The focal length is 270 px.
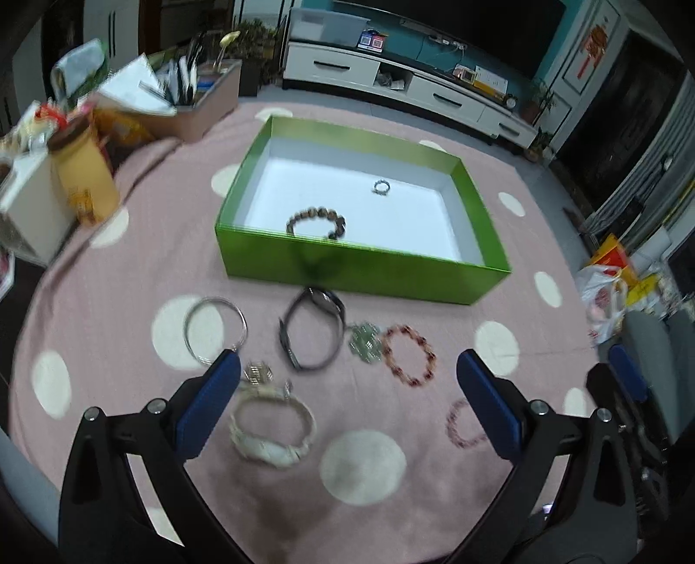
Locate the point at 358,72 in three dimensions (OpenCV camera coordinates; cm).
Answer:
(7.3, -132.1, 137.3)

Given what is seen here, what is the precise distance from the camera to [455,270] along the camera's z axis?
0.23 m

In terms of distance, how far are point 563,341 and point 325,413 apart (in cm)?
36.9

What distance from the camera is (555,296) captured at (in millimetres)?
351

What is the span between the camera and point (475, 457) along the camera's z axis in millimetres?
197

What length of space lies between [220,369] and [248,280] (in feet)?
0.55

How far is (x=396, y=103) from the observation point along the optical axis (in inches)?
62.57

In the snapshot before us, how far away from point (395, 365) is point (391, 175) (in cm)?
27.2

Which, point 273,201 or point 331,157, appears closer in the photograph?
point 273,201

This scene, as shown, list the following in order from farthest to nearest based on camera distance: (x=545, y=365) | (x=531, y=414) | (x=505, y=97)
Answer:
(x=505, y=97), (x=545, y=365), (x=531, y=414)

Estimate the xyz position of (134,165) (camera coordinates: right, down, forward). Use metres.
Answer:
(-0.308, -0.158, 0.268)

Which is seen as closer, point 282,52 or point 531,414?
point 531,414

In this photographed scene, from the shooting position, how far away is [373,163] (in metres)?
0.36

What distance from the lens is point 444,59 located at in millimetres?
1440

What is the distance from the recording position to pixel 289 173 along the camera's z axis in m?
0.34

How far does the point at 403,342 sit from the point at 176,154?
1.348 feet

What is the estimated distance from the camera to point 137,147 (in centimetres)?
28.7

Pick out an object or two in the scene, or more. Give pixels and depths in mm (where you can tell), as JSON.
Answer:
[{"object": "red bead bracelet", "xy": [409, 355]}, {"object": "yellow bottle", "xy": [85, 173]}, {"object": "white box", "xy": [31, 203]}, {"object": "small ring", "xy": [381, 187]}, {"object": "pink bead bracelet", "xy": [464, 425]}, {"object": "white watch", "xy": [273, 427], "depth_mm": 183}]
